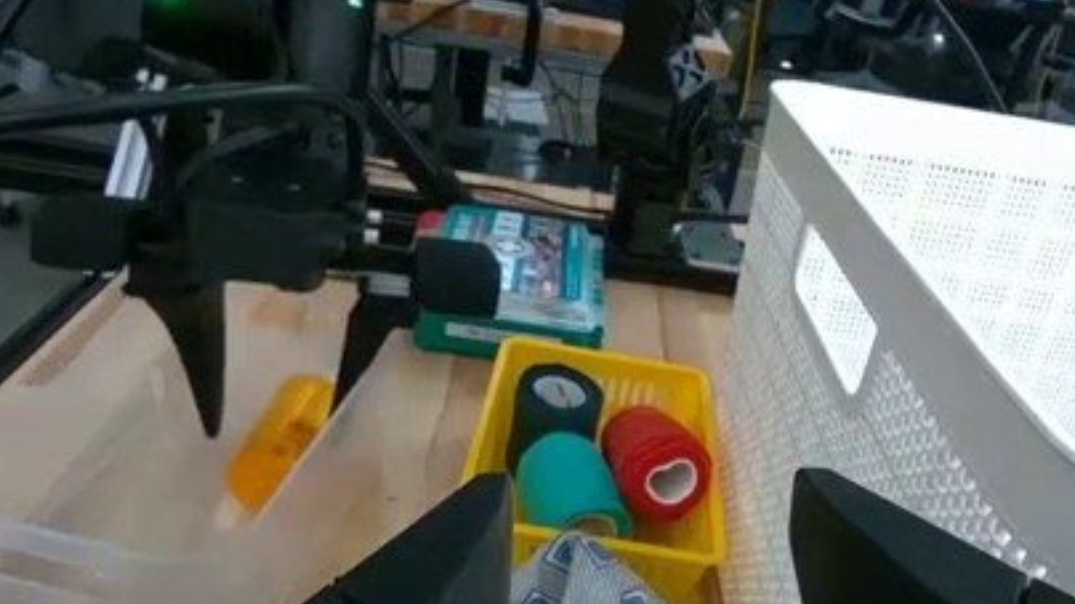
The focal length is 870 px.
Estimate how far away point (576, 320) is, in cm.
54.9
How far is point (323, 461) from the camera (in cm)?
38.6
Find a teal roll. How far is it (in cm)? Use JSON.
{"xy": [568, 485], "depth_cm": 39.8}
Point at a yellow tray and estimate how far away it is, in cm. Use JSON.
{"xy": [674, 552], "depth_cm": 36.9}
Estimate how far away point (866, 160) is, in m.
0.413
